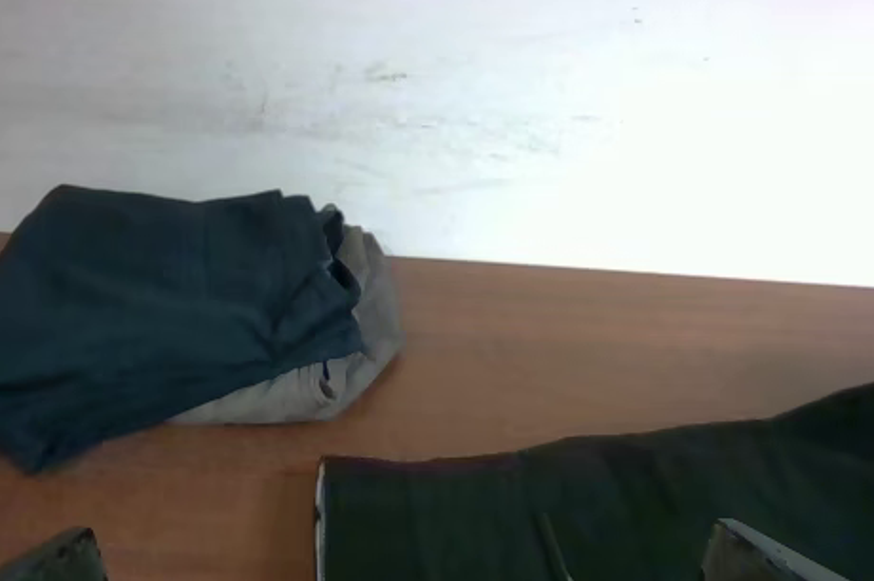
In a list sorted by decreasing x-coordinate, would an object exactly at the image centre come after or before the black cloth @ (154, 300)? Answer: before
Which side edge of the image, left or right, would the black cloth @ (154, 300) reach first if pushed sideways along the shortest route out? Answer: left
